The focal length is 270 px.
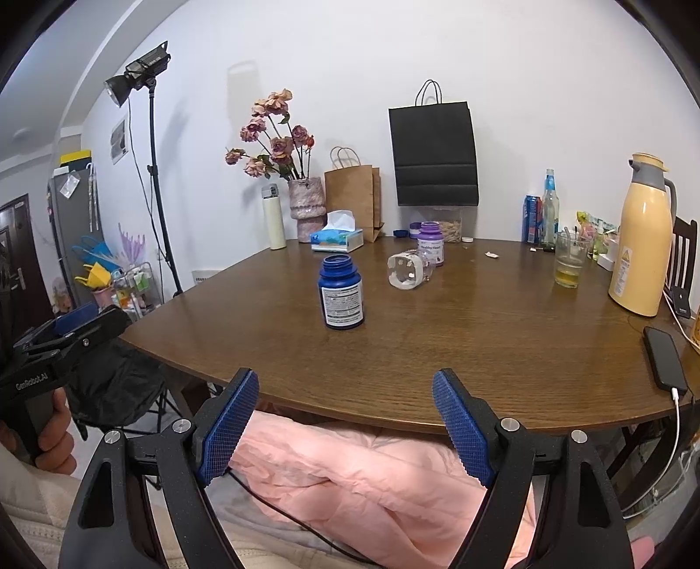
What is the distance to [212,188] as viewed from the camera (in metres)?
1.129

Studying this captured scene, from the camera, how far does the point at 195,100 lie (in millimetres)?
945

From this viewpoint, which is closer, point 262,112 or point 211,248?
point 262,112

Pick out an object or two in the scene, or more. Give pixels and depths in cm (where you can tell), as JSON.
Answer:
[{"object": "clear glass cup", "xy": [410, 270]}, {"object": "thermos jug", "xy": [643, 237]}, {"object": "purple bottle", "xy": [431, 244], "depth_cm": 56.3}, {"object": "brown table", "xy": [481, 342], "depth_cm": 31.3}, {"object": "blue bottle", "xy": [341, 292], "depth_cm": 35.9}, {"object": "phone", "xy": [663, 359]}]

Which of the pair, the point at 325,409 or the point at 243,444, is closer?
the point at 325,409

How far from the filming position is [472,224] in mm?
820

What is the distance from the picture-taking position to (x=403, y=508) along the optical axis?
0.180 meters

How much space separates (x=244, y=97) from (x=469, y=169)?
971mm

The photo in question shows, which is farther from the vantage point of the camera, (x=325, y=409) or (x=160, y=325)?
(x=160, y=325)

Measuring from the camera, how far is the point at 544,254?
2.079 ft

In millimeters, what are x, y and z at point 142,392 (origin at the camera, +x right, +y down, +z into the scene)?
(-764, 359, 754)

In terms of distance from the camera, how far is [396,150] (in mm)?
713

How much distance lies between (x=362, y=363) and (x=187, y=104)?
1.543 metres

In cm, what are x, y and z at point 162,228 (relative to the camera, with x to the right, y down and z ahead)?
(-75.9, -28.5, 90.2)

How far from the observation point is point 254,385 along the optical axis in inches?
4.16

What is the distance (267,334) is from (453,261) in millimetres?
466

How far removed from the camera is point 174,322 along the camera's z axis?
0.459 m
